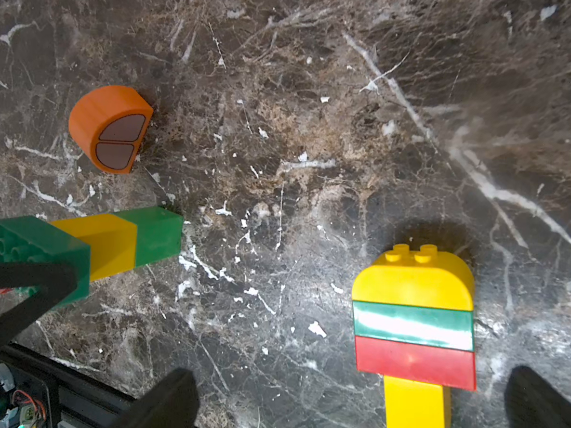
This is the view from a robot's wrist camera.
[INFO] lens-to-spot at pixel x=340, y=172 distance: 8.1 in
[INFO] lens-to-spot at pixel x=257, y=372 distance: 10.6 in
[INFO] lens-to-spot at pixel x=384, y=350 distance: 6.7 in
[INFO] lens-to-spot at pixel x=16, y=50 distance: 15.6 in
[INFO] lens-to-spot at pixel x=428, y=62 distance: 6.5 in
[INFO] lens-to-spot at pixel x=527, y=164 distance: 5.7 in
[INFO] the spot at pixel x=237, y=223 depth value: 10.3 in
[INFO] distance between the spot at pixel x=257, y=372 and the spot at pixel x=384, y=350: 5.2 in
